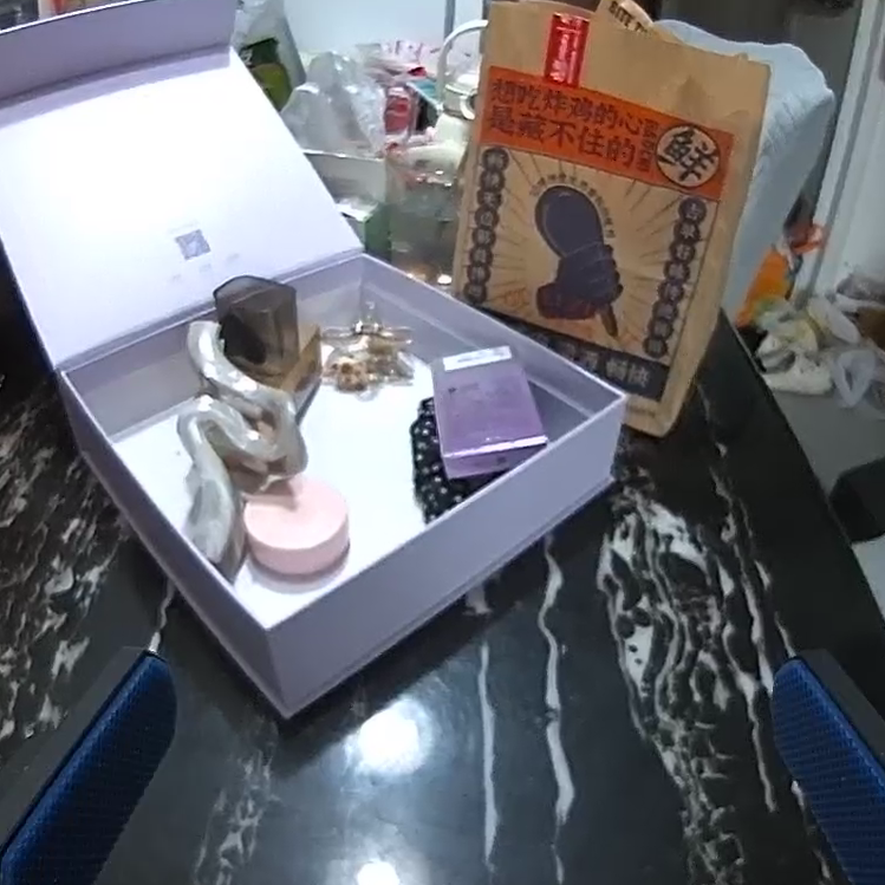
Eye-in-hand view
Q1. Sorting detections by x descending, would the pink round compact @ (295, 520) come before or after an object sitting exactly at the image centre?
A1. after

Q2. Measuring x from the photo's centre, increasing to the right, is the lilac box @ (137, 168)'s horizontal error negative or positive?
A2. negative

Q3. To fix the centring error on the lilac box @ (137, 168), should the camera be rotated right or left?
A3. left

